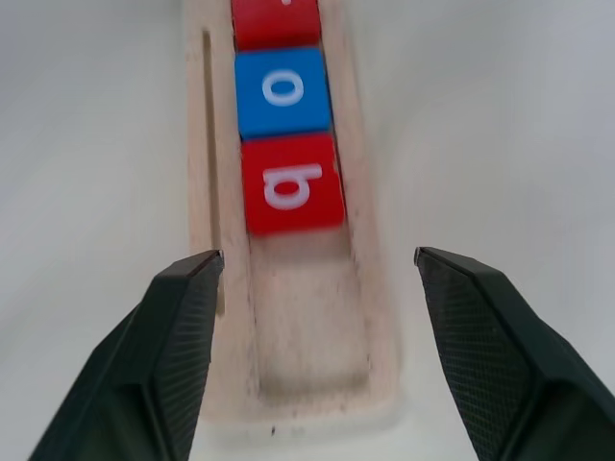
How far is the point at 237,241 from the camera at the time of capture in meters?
0.124

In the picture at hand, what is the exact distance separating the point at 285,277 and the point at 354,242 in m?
0.026

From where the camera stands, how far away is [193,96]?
0.138 meters

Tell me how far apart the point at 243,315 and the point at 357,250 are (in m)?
0.043

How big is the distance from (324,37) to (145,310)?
0.124 metres

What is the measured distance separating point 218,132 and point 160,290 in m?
0.077

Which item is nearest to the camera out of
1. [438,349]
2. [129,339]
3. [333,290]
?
[129,339]

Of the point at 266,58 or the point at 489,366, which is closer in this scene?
the point at 489,366

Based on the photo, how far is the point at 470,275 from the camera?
0.074 meters

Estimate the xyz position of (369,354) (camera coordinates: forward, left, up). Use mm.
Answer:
(121, -21, -40)

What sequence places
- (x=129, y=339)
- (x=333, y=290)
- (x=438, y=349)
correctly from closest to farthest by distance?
(x=129, y=339)
(x=438, y=349)
(x=333, y=290)

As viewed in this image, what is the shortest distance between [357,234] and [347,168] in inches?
0.96

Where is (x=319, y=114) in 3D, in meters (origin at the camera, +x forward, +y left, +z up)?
(0.129, -0.006, 0.040)

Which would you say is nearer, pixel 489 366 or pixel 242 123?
pixel 489 366

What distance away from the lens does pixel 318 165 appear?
12.4cm

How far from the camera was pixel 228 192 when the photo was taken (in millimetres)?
129

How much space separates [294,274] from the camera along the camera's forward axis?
0.130m

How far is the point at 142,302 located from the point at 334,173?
0.241ft

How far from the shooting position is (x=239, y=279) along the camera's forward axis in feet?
0.396

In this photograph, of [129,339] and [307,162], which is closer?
[129,339]

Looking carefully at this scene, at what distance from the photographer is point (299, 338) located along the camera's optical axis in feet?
0.409

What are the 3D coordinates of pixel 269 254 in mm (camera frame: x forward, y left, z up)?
(132, 11, -8)

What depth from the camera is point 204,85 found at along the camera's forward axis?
13.8 centimetres
